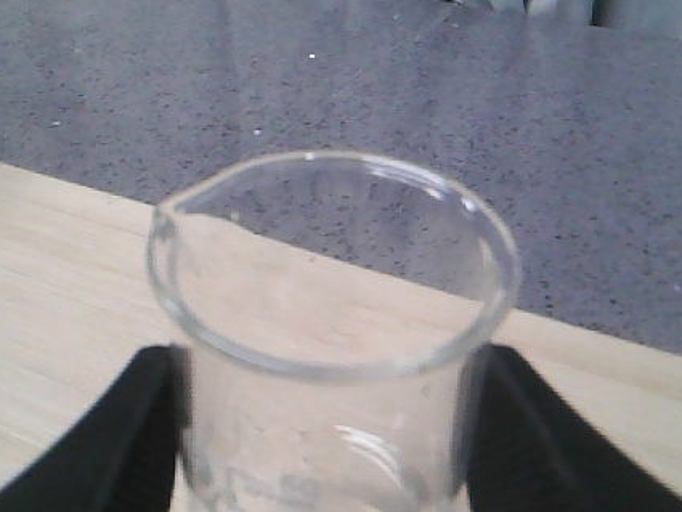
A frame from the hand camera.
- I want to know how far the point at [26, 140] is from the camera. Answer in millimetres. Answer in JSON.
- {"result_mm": 344}
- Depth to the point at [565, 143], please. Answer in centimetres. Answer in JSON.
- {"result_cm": 35}
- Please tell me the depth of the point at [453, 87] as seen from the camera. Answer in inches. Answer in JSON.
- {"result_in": 16}
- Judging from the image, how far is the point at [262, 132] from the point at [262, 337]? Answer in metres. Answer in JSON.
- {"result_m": 0.23}
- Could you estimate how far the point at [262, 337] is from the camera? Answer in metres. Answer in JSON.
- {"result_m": 0.13}
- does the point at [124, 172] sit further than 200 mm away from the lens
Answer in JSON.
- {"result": true}
